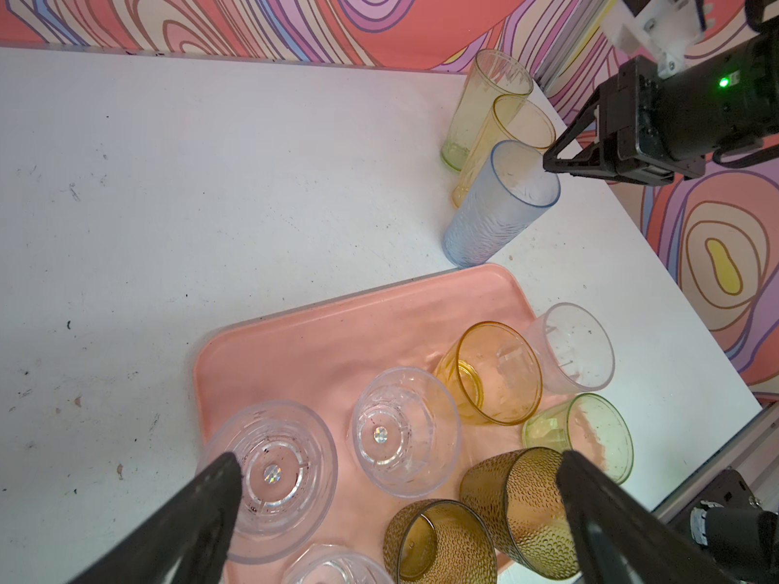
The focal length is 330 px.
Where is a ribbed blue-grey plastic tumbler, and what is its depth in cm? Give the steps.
Position in the image: (534, 189)
Edges: (469, 191), (528, 225)
Apparent span = √((528 − 469)² + (225 − 191)²) = 68 px
Actual span ≈ 7.1 cm
Distance from the camera = focal length × actual span / apparent span = 330 × 7.1 / 68 = 34.5 cm
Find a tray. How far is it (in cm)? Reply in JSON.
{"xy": [310, 355], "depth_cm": 32.6}
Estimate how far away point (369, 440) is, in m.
0.31
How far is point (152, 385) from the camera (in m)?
0.28
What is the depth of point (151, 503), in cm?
24.6
